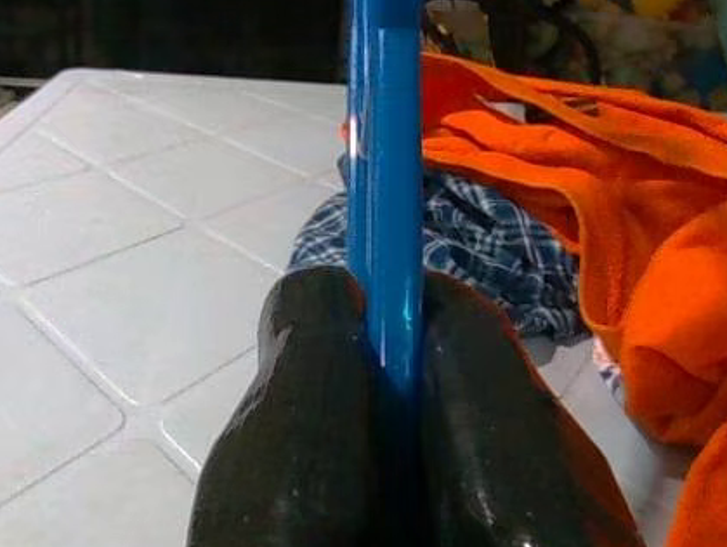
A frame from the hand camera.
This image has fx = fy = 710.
Estimate depth: the point at (x=167, y=257). [cm] Roughly is fine.
36 cm.

Estimate how far the point at (x=684, y=429) lies from the point at (x=540, y=92) in the physical scene. [cm] Roughly is fine.
19 cm.

I need to know: is the point at (x=365, y=28) over 4 cm from the camera?
Yes.

Give me the depth of the point at (x=540, y=92). [cm] Roughly is fine.
36 cm.

please estimate depth for the point at (x=684, y=429)
[cm] Roughly is fine.
24 cm.

What is the Euclidean distance between the point at (x=578, y=210) and the point at (x=451, y=228), in cm? Roughly is fine.
6 cm.

